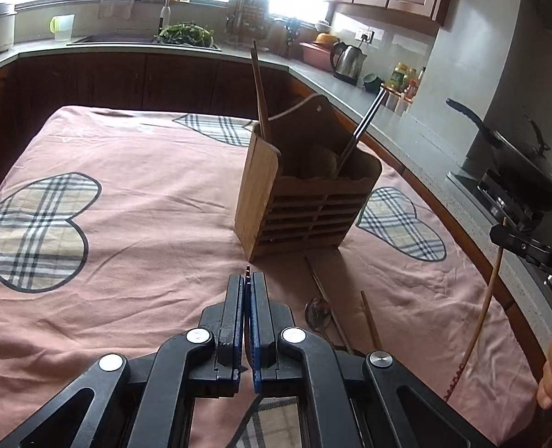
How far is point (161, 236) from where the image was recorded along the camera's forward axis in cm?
31.1

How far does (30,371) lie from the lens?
5.69 inches

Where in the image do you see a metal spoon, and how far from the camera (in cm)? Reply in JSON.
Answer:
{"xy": [318, 312], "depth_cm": 28.3}

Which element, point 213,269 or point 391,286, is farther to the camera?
point 391,286

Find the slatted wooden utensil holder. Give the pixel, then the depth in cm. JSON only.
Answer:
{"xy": [302, 202], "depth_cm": 29.9}

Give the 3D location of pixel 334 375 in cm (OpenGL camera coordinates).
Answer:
(1.6, -4.0, -6.6)

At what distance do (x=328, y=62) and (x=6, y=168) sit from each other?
189.8cm

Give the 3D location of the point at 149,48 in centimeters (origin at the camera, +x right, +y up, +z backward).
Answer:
(-56.5, 81.4, -102.4)

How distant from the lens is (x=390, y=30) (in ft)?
4.237

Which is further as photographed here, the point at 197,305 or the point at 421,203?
the point at 421,203

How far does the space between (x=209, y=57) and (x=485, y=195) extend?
1.274 metres

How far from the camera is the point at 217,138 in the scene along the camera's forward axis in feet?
1.780

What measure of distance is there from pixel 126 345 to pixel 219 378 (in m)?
0.185

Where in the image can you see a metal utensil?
(361, 124)

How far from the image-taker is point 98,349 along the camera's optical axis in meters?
0.188

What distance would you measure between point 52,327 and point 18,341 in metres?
0.041

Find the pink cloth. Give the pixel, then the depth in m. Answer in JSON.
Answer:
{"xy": [129, 230], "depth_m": 0.301}

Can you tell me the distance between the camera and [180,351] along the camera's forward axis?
0.071 metres

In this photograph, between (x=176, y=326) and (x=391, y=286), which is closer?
(x=176, y=326)

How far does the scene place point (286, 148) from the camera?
1.017ft

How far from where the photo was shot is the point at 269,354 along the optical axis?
0.251 feet
